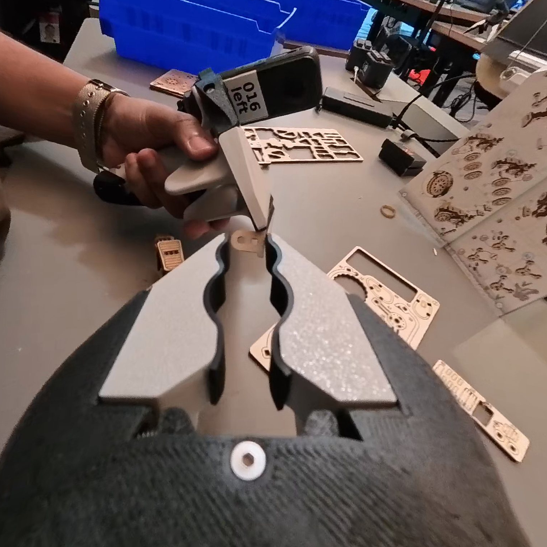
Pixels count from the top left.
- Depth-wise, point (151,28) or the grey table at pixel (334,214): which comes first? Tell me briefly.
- That's the grey table at pixel (334,214).
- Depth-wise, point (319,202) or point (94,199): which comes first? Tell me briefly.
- That's point (94,199).
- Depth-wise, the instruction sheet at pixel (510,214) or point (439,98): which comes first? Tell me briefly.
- That's the instruction sheet at pixel (510,214).
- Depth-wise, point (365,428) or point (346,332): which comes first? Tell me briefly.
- That's point (365,428).
